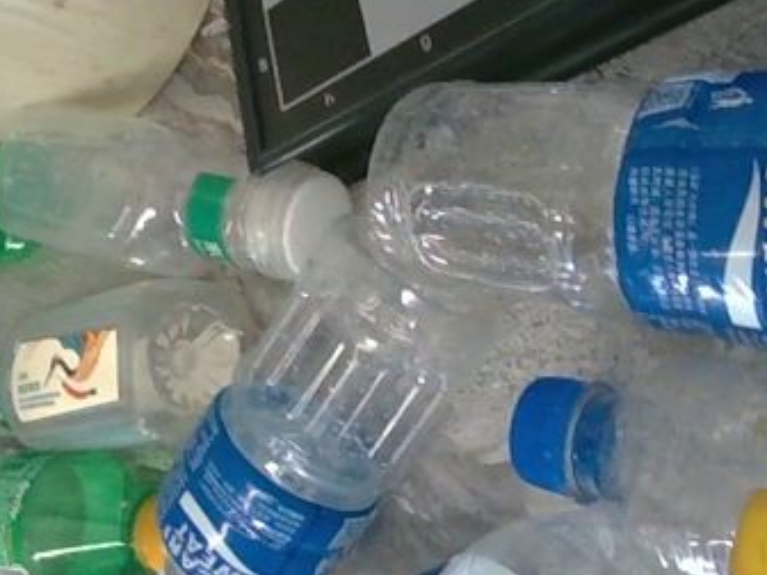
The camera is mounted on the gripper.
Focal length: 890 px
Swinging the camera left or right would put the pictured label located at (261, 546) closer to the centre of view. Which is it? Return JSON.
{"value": "left"}
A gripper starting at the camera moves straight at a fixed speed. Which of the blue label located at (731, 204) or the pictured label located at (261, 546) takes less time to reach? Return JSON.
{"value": "the blue label"}
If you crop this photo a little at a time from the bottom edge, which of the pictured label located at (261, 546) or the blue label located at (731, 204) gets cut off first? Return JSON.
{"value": "the pictured label"}
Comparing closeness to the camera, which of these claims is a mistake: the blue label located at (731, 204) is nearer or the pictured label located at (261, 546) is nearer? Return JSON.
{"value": "the pictured label is nearer"}
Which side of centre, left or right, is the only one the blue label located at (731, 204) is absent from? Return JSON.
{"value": "left"}
